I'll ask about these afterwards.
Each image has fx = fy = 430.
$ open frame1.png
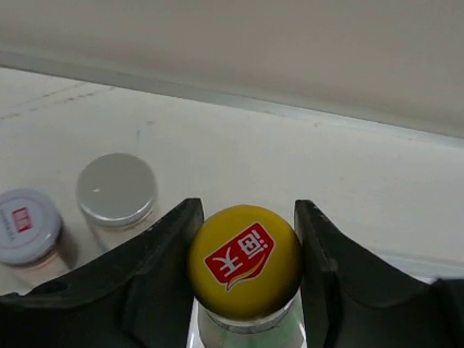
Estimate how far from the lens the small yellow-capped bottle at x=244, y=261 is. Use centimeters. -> 11.6 centimeters
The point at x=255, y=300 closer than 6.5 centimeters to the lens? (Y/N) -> N
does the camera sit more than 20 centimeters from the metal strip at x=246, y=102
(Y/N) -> Y
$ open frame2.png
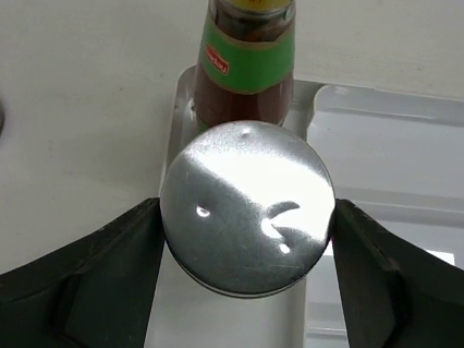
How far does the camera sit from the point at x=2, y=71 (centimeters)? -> 32.6 centimeters
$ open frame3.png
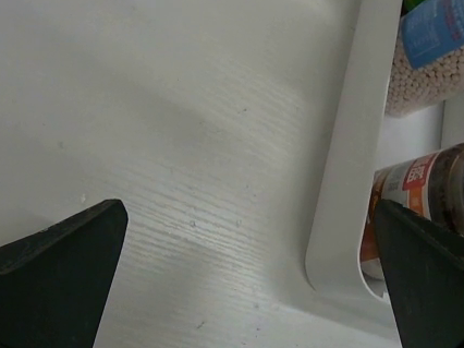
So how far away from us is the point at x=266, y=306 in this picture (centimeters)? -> 21.0 centimeters
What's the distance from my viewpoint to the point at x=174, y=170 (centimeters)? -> 20.5 centimeters
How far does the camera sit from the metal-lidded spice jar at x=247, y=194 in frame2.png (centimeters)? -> 13.3 centimeters
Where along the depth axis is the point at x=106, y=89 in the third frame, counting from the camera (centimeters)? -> 19.9 centimeters
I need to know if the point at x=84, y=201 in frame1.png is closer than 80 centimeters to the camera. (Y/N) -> Y
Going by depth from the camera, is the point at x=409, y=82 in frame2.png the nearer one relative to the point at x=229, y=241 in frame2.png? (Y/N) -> N
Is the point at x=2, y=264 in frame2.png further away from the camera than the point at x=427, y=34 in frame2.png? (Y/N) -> N
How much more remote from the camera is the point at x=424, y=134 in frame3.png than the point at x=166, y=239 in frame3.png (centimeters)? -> 9.5 centimeters
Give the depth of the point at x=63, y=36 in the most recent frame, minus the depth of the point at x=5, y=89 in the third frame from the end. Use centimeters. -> -33.9 centimeters
